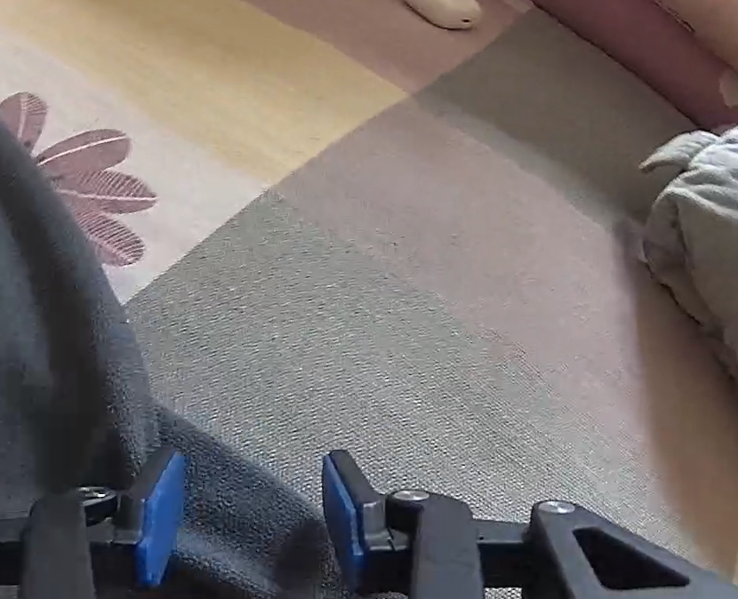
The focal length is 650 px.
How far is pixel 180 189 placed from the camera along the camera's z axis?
0.23 metres

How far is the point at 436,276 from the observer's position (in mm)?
252

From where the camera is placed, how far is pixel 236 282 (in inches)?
8.46

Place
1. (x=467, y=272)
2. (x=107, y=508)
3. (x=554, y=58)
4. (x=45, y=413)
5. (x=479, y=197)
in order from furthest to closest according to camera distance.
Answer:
(x=554, y=58), (x=479, y=197), (x=467, y=272), (x=45, y=413), (x=107, y=508)

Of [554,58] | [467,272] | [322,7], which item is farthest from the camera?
[554,58]

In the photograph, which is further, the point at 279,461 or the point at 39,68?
the point at 39,68

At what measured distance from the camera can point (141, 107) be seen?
9.99 inches

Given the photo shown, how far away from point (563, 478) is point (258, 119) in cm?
18.8

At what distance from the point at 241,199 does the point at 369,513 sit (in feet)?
0.52

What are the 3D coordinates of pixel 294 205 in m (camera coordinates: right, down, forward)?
(-0.028, -0.035, 0.247)

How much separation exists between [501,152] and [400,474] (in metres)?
0.20

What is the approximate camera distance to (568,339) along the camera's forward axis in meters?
0.26

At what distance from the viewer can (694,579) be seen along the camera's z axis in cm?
7.1

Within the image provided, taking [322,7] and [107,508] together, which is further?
[322,7]

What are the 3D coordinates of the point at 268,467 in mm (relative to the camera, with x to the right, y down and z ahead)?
(-27, 46, 178)

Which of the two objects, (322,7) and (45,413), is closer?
(45,413)

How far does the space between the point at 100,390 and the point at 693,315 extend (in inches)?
10.60

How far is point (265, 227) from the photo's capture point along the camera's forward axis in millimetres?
235

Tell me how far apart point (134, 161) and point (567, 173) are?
0.23 meters

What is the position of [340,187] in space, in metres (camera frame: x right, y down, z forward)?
(-0.011, -0.045, 0.264)

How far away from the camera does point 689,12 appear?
1.447ft

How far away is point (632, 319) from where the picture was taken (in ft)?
0.94

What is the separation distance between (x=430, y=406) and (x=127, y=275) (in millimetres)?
106
